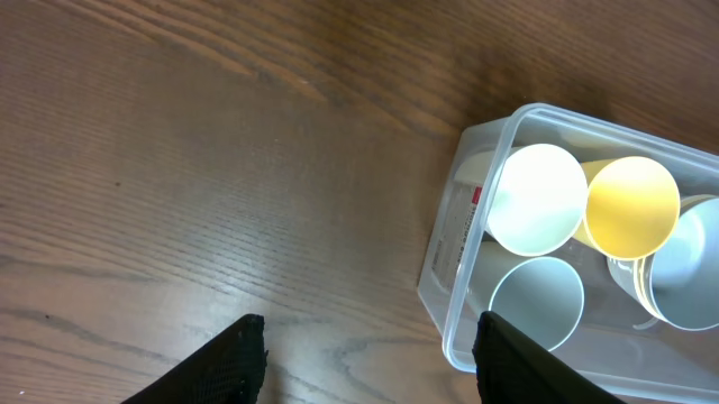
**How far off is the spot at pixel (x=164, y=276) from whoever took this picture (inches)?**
Roughly 11.9 in.

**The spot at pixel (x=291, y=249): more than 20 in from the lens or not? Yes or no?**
No.

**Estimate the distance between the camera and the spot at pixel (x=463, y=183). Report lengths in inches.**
About 11.3 in.

